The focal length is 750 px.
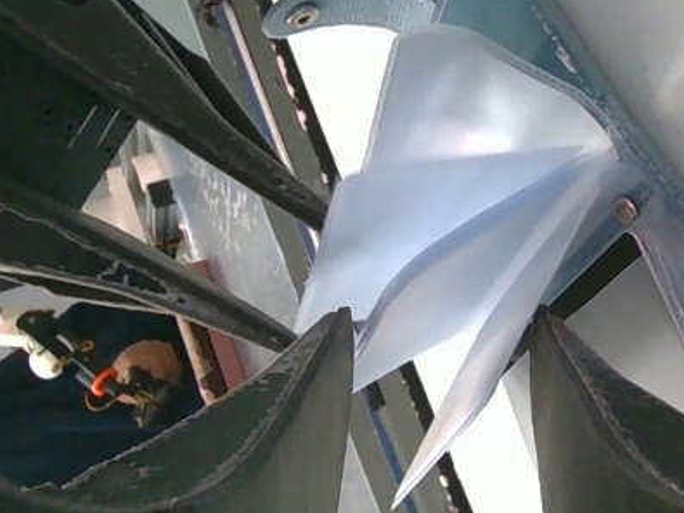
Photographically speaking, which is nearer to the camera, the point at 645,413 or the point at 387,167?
the point at 645,413

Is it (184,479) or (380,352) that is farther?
(380,352)

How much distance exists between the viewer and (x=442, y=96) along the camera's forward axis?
171mm

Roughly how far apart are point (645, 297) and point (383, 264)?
0.056 meters

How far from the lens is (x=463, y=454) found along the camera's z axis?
0.305 m

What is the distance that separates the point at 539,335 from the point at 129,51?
0.098 meters

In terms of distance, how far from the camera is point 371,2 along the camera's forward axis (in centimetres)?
21.7

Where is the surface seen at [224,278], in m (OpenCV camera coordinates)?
(-0.104, 0.019, 0.701)

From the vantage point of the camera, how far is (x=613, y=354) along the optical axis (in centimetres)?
15.9

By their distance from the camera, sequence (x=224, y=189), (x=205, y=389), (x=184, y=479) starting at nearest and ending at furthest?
(x=184, y=479) < (x=224, y=189) < (x=205, y=389)

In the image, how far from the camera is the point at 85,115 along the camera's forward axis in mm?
197

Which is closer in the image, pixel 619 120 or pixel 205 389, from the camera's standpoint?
pixel 619 120

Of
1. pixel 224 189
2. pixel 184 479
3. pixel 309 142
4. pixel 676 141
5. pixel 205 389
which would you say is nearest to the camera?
pixel 184 479

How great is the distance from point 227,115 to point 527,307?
9.4 cm

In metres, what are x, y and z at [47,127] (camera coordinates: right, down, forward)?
(-0.070, -0.031, 0.191)

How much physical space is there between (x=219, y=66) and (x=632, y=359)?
0.359 m

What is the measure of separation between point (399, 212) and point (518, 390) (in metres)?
0.103

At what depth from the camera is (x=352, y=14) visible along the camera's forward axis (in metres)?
0.222

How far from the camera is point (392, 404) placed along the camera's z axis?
1.187 feet

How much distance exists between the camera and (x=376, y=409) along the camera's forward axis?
0.385m

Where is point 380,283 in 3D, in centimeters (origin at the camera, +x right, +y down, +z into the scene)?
(0.9, 0.6, 16.4)

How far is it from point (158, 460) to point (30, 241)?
8.9cm

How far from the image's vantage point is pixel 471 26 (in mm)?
185
